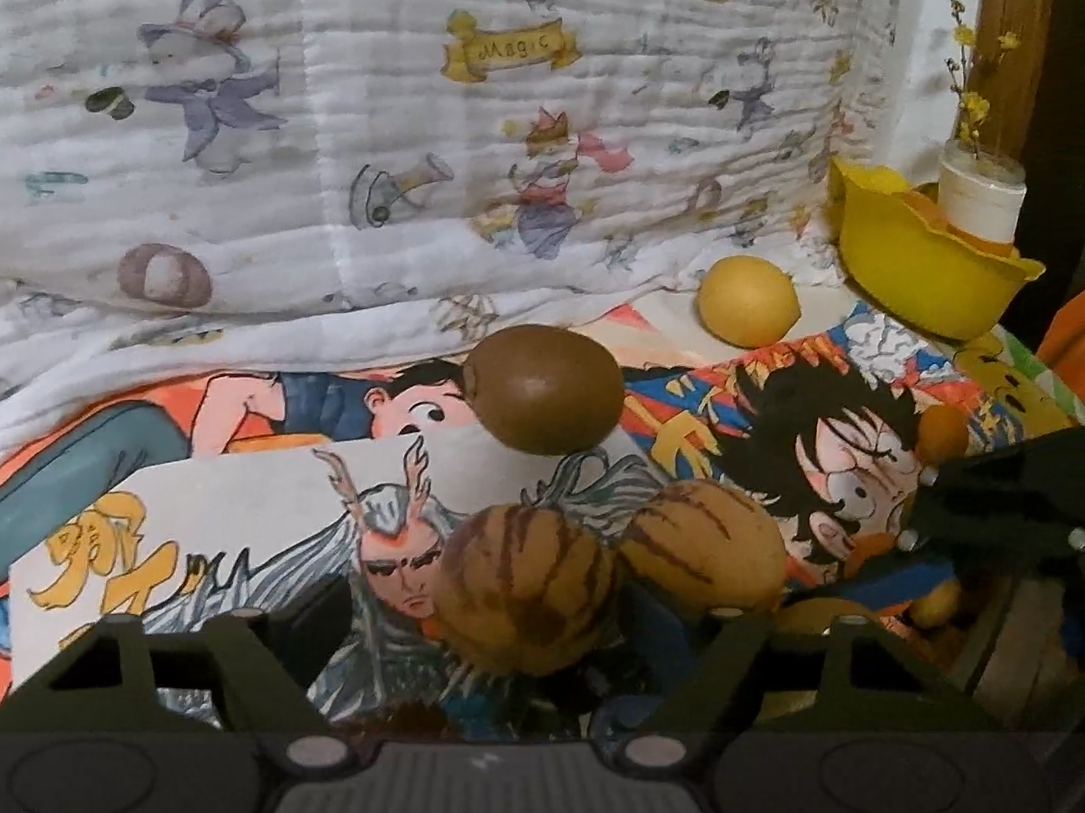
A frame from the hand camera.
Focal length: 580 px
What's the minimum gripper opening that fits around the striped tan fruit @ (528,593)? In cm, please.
4.5 centimetres.
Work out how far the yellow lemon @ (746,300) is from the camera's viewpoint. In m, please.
0.299 metres.
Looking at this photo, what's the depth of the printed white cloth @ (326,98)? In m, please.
0.182 metres.
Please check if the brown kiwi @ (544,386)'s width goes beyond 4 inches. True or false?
False.
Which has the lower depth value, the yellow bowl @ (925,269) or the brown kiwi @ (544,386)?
The brown kiwi.
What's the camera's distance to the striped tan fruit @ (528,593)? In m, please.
0.139 metres.
